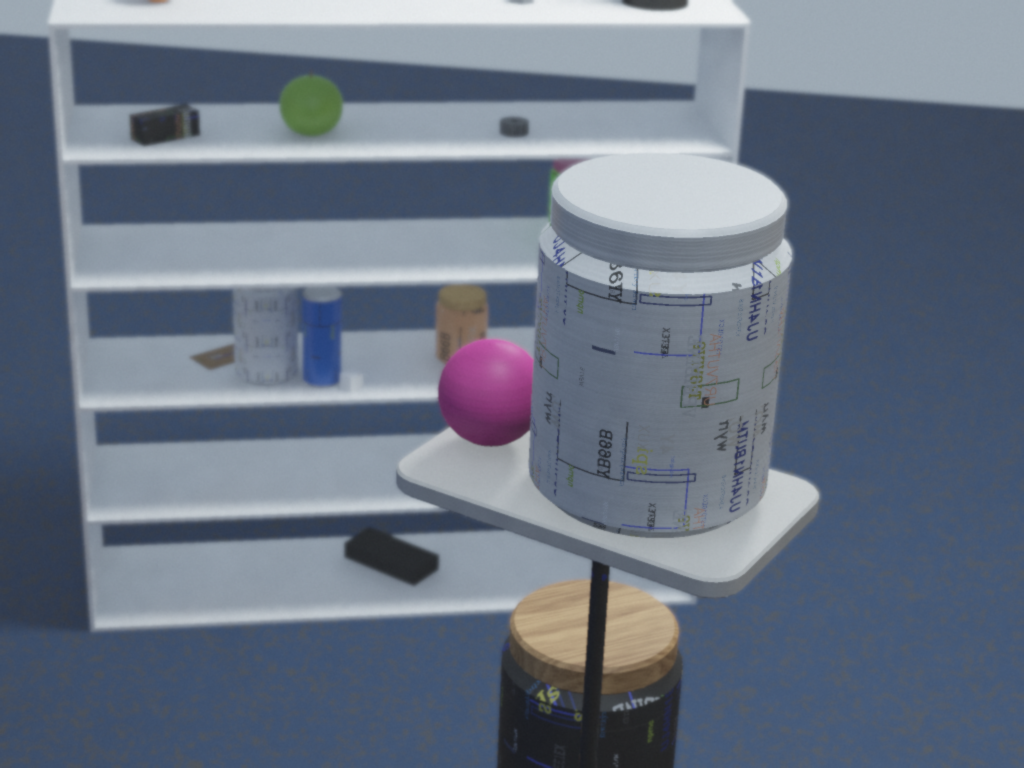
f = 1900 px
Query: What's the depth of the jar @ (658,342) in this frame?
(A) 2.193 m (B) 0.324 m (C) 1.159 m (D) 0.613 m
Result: D
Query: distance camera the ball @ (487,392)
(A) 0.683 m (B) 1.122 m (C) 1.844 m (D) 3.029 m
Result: A
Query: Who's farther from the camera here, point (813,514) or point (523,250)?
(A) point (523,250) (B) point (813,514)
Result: A
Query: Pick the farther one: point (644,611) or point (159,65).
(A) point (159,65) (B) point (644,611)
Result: A
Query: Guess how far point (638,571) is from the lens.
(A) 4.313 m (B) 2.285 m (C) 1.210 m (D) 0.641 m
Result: D
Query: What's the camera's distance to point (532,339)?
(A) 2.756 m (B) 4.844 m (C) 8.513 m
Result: A
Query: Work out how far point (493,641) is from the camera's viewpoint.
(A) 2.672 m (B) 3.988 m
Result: A
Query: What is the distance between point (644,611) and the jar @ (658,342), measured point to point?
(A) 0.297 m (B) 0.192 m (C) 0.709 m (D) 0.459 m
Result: A
